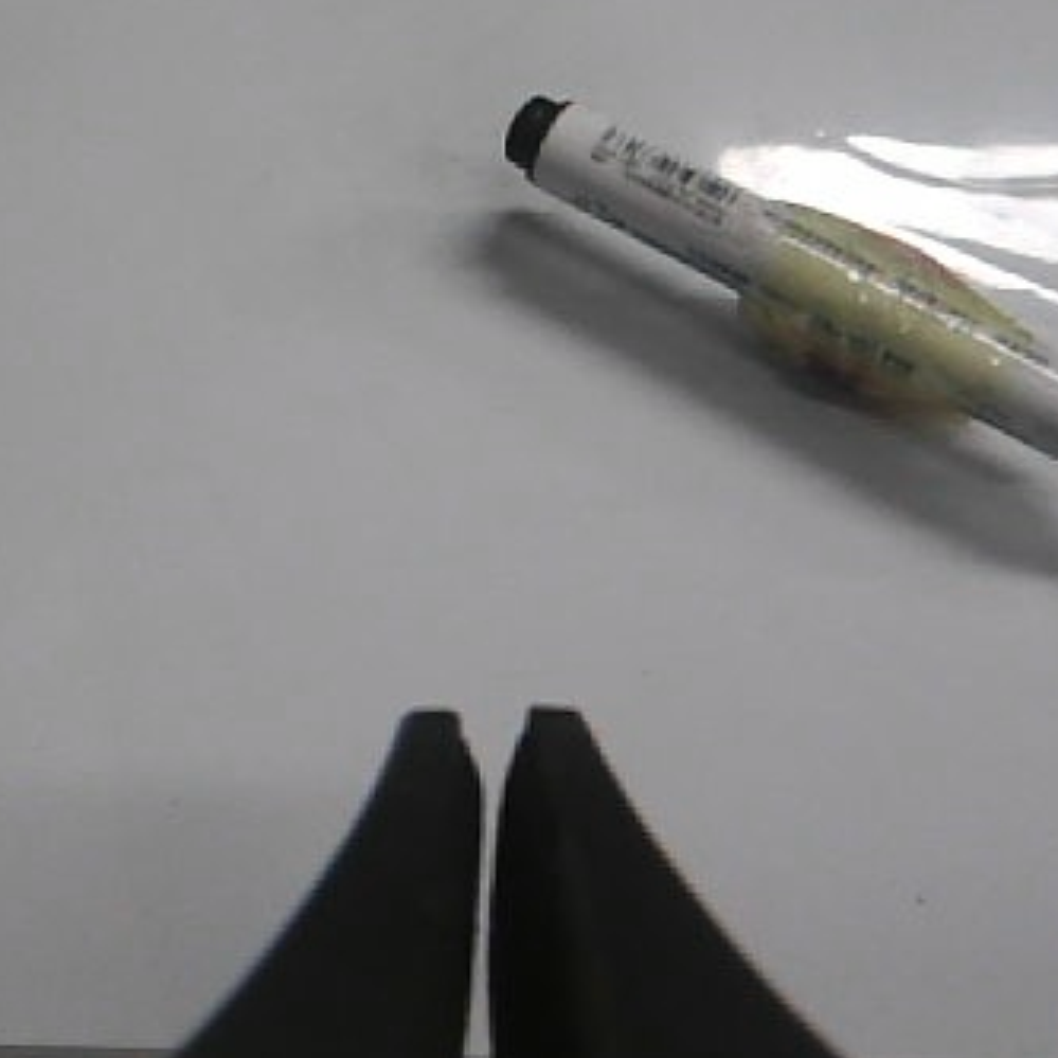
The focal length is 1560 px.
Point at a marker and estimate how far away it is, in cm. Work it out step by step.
Pixel: (840, 293)
Endpoints: (839, 388), (907, 244)
Apparent span = √((907 − 839)² + (388 − 244)²) = 159 px
Physical span ≈ 2.7 cm
Distance from the camera = focal length × physical span ÷ apparent span = 1560 × 2.7 ÷ 159 = 26.5 cm
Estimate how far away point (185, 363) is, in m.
0.28
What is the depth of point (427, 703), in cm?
25.5
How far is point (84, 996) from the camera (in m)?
0.24
